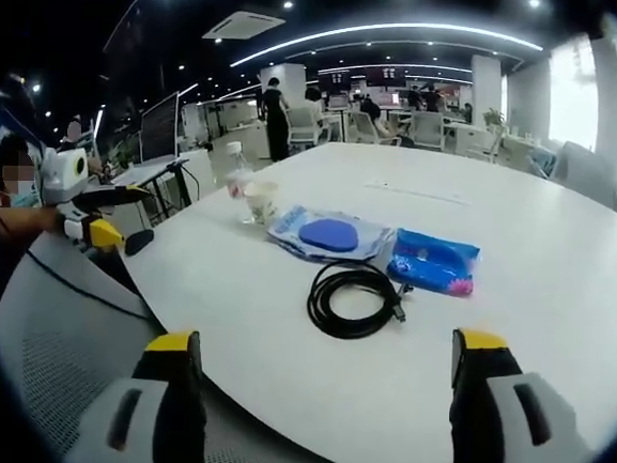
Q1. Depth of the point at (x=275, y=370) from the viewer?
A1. About 20.5 cm.

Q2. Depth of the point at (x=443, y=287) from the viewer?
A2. About 25.8 cm.

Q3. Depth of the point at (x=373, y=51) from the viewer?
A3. About 418.5 cm.

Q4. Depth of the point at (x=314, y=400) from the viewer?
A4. About 17.2 cm.

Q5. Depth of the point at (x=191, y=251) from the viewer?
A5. About 42.1 cm.

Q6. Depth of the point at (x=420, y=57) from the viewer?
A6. About 394.2 cm.

